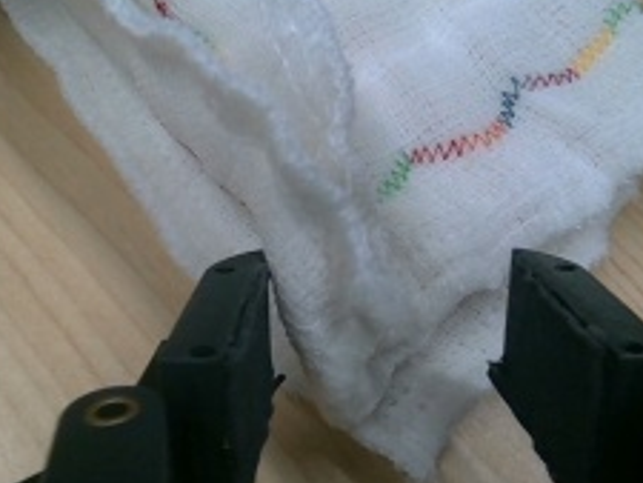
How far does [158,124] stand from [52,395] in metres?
0.06

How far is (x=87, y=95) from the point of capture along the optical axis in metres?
0.15

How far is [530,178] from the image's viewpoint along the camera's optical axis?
12.8 cm

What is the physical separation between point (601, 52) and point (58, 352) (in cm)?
13.3

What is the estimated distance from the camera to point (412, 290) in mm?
100

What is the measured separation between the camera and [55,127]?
5.82 inches

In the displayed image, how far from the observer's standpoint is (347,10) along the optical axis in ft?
0.45

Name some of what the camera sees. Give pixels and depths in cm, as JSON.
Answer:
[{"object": "cloth", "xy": [421, 70], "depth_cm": 13.4}]

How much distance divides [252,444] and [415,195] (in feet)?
0.21

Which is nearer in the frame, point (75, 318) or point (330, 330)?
point (330, 330)

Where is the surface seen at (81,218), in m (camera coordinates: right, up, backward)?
(-0.052, 0.005, -0.138)

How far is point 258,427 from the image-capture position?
0.08 meters

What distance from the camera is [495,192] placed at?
12.5 cm

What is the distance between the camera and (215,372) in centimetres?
6.8

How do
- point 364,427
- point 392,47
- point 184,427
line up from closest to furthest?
point 184,427
point 364,427
point 392,47

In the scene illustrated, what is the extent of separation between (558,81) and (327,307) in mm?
81

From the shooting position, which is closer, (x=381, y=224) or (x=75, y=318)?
(x=381, y=224)

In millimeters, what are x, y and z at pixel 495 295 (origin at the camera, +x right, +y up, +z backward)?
(32, -10, -113)
